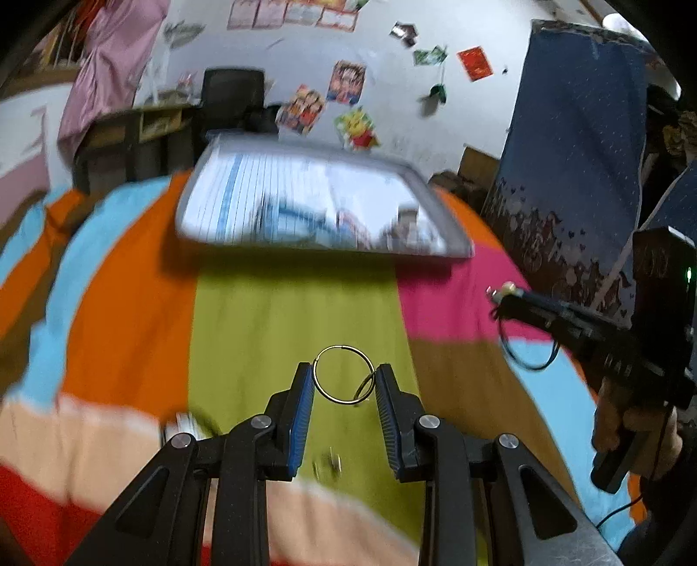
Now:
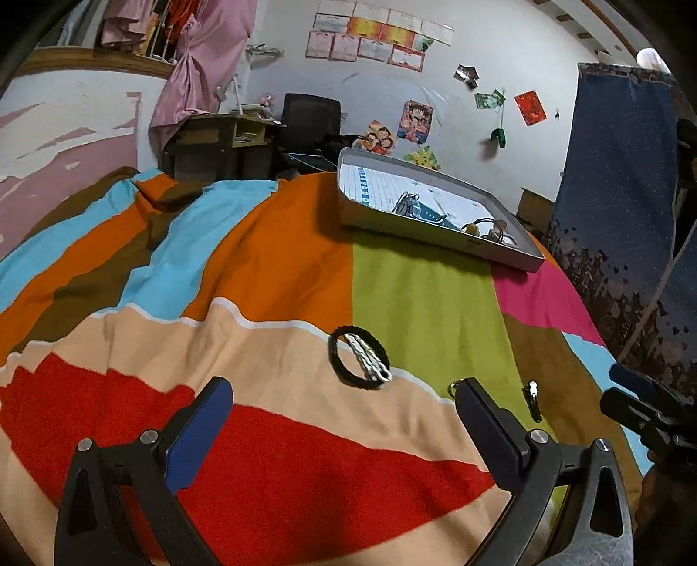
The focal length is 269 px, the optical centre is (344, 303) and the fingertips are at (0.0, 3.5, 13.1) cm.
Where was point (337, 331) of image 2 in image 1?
[167, 412]
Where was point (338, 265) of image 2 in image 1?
[176, 317]
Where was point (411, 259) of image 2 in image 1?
[275, 288]
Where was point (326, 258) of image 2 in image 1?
[165, 308]
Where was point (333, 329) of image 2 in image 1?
[165, 410]
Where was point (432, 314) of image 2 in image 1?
[299, 363]
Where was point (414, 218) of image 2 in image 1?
[264, 243]
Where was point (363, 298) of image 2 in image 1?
[204, 359]
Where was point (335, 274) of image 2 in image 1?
[172, 333]
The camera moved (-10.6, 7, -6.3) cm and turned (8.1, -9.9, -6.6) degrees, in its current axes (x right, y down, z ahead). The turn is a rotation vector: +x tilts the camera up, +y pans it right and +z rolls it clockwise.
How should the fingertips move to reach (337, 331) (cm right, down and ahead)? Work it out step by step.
In image 1: (167, 412)
Lens distortion: too large to triangulate
Depth: about 22.6 cm
Right of the camera = (x - centre x) * depth / focal length = (337 - 344) * 22.6 / 269 = -0.6 cm
Down from the camera = (y - centre y) * depth / focal length = (331 - 303) * 22.6 / 269 = 2.4 cm
Offset = (right, down, depth) - fingertips = (-0.6, 2.4, 22.6) - (0.0, 3.5, 13.1) = (-0.6, -1.1, 9.5) cm
Is that point where the fingertips would close? no
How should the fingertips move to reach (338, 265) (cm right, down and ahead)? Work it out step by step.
In image 1: (176, 317)
Lens distortion: too large to triangulate
Depth: about 28.9 cm
Right of the camera = (x - centre x) * depth / focal length = (338 - 344) * 28.9 / 269 = -0.6 cm
Down from the camera = (y - centre y) * depth / focal length = (265 - 303) * 28.9 / 269 = -4.1 cm
Offset = (right, down, depth) - fingertips = (-0.6, -4.1, 28.9) - (0.0, 3.5, 13.1) = (-0.6, -7.6, 15.8) cm
Is that point where the fingertips would close? no
